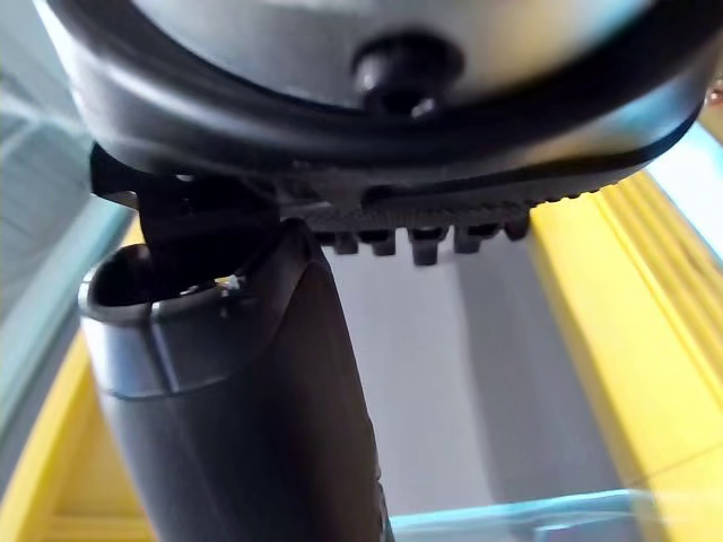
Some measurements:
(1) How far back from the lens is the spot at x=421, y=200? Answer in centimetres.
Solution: Around 7.3 cm.
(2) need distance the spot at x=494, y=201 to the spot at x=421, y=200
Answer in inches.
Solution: Around 0.6 in, point to point.
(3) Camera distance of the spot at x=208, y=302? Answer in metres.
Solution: Approximately 0.050 m.
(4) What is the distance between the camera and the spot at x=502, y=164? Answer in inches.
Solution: Its depth is about 2.4 in.
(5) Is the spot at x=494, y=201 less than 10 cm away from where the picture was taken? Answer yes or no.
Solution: Yes
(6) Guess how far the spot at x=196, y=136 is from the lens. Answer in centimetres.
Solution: The depth is 5.7 cm.
